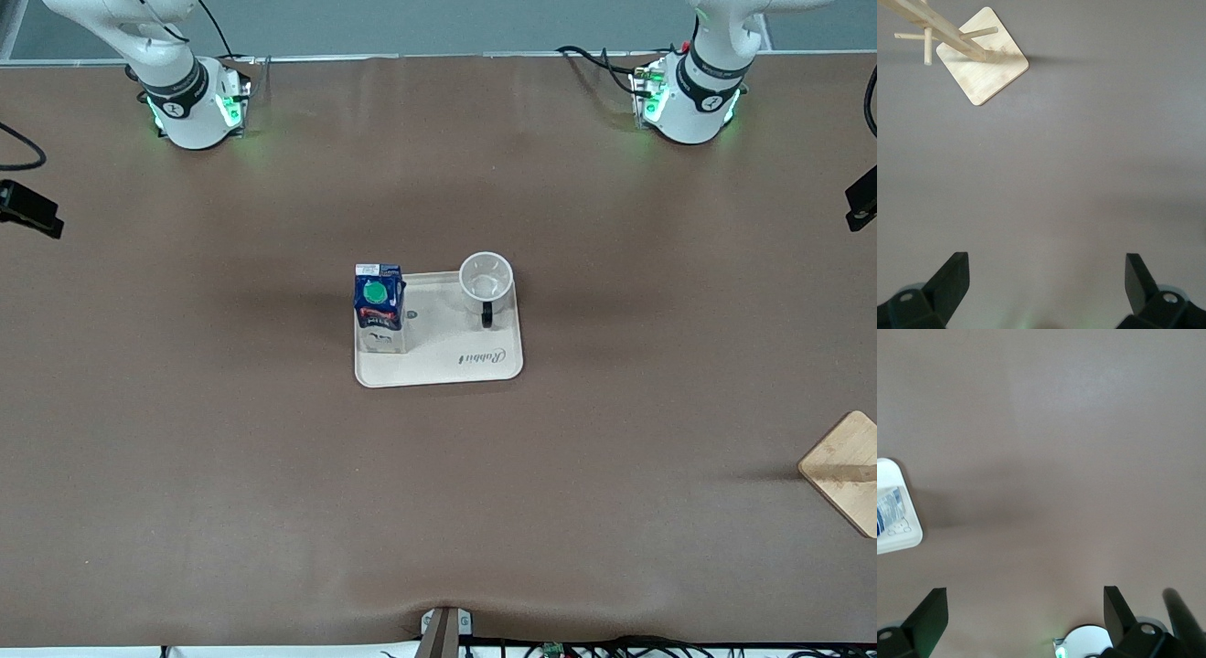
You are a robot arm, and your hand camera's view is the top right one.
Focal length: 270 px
Question: Compute the depth of the point at x=1085, y=86 in camera coordinates. Give it in cm. Digits only.
Answer: 59.2

Question: What's the spatial distance between the point at x=915, y=146 and the point at x=1076, y=69 (cm)? Digits only.
Answer: 43.2

Question: Could you work out the distance between the point at x=1003, y=207 and the point at x=1139, y=211 (cm)? Digits only.
Answer: 32.8

Question: How far off is the point at x=974, y=26 from whoever took this picture (cm)? Digits only.
Answer: 60.4

Question: How distant is the point at x=1141, y=254 from the point at x=1085, y=86 (cm)? Digits only.
Answer: 42.1

Question: Tell me the distance from the viewpoint to the point at x=915, y=146. Give it in cm. Digits only.
Answer: 67.8

Question: What depth would a depth sensor at the camera report for the point at x=1141, y=254 (cm)? Digits only.
Answer: 62.4

Question: How far is the point at x=1003, y=207 from where the picture was taken (cm)? Digits only.
Answer: 66.4

